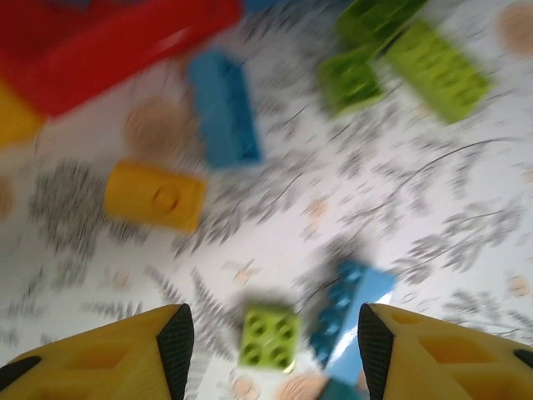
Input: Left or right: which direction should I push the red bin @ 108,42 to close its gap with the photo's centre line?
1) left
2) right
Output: 2
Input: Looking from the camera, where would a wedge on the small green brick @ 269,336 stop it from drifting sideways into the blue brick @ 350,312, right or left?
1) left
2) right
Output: 2
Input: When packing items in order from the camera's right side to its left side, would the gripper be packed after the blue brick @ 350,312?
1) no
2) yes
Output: 2
